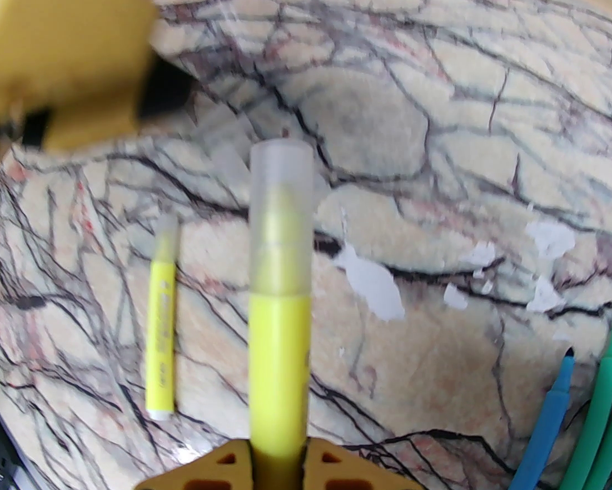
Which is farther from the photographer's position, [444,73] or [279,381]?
[444,73]

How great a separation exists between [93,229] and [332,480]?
0.901ft

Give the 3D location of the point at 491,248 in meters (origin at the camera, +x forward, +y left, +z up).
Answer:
(0.193, -0.105, -0.002)

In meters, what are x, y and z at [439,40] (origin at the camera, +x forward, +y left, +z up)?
(0.267, -0.118, 0.173)

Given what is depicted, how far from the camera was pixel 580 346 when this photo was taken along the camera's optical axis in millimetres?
156

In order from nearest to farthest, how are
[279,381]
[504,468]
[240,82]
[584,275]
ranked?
[279,381] < [504,468] < [584,275] < [240,82]

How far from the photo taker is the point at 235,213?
0.784 feet

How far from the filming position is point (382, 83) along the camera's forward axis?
0.847 feet

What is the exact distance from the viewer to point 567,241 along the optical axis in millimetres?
181

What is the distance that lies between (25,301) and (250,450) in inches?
11.50

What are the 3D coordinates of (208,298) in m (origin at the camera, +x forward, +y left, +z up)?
(0.219, 0.058, -0.032)

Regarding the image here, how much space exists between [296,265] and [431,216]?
148 mm

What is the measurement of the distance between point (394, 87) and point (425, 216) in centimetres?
11.0

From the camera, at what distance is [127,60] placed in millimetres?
58

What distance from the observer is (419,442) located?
16.1cm

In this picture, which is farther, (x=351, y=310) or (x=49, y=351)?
(x=49, y=351)

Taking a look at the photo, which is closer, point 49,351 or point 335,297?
point 335,297

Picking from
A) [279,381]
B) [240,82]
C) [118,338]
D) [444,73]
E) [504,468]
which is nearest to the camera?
[279,381]

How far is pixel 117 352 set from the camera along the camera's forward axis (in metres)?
0.218

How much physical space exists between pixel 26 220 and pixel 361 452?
1.197ft

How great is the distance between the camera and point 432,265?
0.647ft

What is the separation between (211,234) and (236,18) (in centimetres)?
26.4

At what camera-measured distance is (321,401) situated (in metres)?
0.181
